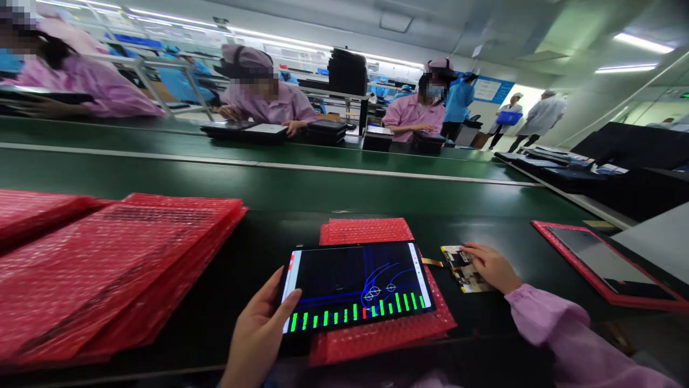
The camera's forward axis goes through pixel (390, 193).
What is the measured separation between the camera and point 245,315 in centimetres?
21.9

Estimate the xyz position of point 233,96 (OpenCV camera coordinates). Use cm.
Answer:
(-81.3, -66.8, 88.8)

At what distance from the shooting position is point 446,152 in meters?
3.87

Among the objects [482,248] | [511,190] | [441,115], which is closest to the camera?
[482,248]

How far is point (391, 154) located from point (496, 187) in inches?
25.92

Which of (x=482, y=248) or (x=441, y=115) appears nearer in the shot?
(x=482, y=248)

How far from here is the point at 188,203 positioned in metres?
0.35

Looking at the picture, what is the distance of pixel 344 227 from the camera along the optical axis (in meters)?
0.40

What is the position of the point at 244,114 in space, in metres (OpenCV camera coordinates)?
(-0.982, -0.713, 1.153)

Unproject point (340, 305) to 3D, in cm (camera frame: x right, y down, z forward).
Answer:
(-7.6, 22.5, 26.2)

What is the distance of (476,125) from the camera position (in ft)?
13.86

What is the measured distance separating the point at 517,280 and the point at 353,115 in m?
4.49

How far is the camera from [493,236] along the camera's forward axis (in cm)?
116.3

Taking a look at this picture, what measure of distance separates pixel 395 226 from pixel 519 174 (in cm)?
109.2

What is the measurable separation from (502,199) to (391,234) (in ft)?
2.89

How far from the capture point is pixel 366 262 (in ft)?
1.03

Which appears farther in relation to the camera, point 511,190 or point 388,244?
point 511,190

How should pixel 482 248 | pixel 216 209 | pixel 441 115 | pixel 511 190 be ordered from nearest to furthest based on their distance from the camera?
pixel 216 209, pixel 482 248, pixel 511 190, pixel 441 115

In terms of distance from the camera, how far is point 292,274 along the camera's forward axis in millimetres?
278

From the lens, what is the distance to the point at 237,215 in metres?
0.37

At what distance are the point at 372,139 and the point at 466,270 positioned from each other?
95.0cm

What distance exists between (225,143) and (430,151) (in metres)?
1.15

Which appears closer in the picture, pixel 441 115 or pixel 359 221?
pixel 359 221
